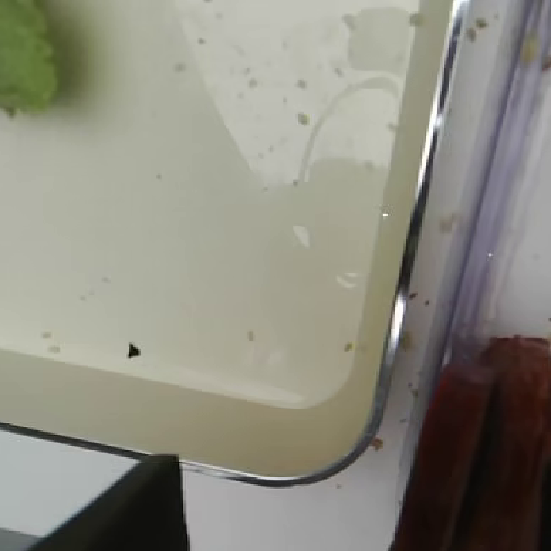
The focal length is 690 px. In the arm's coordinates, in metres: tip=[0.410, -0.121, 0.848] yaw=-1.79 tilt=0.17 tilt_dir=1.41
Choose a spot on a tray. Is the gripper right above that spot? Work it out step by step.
Tray: pixel (159, 263)
Going straight down, the gripper lands at: (402, 362)
Error right in the image ≈ -0.070 m
Error up in the image ≈ 0.016 m
Image right, in the arm's axes = (cos(yaw), sin(yaw)) = (cos(-1.79), sin(-1.79)) = (-0.217, -0.976)
Image up, in the arm's axes = (-sin(yaw), cos(yaw)) = (0.976, -0.217)
Move = error right * image right + error up * image up = -0.070 * (-0.217, -0.976) + 0.016 * (0.976, -0.217) = (0.031, 0.065) m
Target = tip + move = (0.410, -0.121) + (0.031, 0.065) = (0.441, -0.056) m
Distance to move = sqrt(0.031^2 + 0.065^2) = 0.072 m
Lined up (within 0.02 m)? 0.072 >= 0.02, so no
